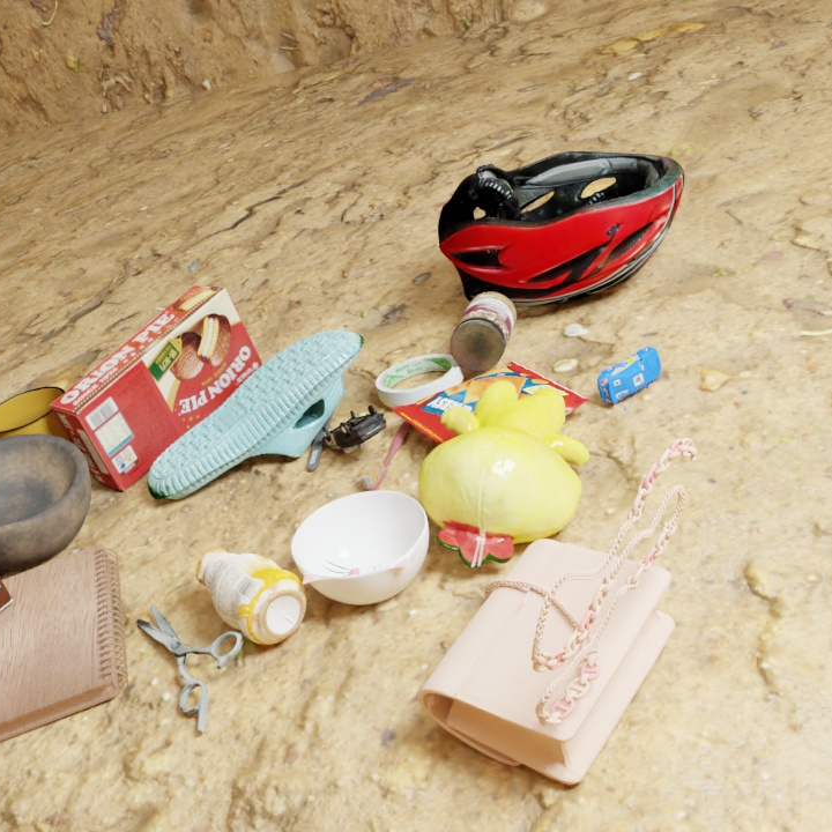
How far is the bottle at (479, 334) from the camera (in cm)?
113.4
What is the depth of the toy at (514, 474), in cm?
89.6
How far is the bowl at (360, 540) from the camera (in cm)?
87.4
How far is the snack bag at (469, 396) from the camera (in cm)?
102.5
